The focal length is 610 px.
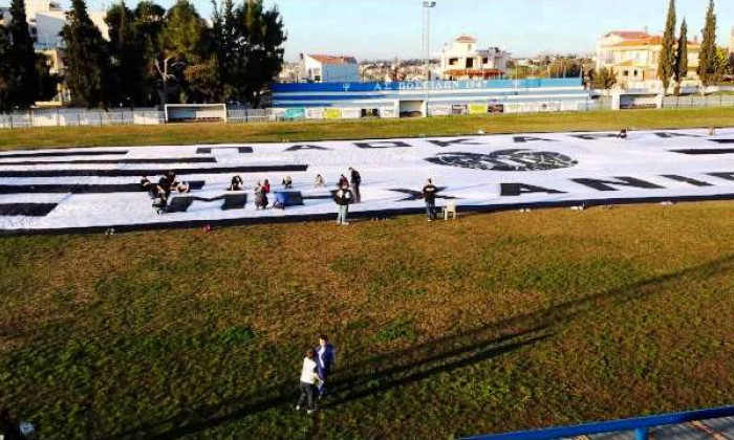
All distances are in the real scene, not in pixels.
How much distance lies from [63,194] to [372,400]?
2483 centimetres

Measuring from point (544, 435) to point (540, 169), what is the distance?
100 ft

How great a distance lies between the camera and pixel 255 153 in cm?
4350

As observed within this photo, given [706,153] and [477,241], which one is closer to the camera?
[477,241]

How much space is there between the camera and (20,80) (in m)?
64.2

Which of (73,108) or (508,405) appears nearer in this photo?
(508,405)

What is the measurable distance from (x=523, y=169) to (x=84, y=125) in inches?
1959

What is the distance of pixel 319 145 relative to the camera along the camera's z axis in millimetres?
47719

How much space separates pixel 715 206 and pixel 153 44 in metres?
64.2

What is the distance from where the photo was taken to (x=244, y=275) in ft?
61.4

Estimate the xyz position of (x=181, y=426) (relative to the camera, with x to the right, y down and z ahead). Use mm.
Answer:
(-3264, 3653, 10766)

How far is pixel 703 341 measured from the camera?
13.7 metres

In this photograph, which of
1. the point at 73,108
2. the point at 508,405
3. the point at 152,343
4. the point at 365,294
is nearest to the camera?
the point at 508,405

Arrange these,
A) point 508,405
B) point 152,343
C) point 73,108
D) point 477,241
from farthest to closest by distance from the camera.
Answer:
point 73,108 > point 477,241 > point 152,343 > point 508,405

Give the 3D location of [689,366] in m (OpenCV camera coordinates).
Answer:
(6.66, 3.02, 12.60)

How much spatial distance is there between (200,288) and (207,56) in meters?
59.1

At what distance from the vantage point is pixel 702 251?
67.0ft

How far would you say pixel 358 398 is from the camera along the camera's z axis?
1172cm

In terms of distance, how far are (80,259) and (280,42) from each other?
61.8 m

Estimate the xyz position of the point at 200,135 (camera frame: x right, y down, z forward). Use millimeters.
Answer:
(-14899, -7567, 54719)

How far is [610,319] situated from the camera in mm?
15047

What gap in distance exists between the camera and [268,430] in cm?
1073

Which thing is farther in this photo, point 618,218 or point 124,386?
point 618,218
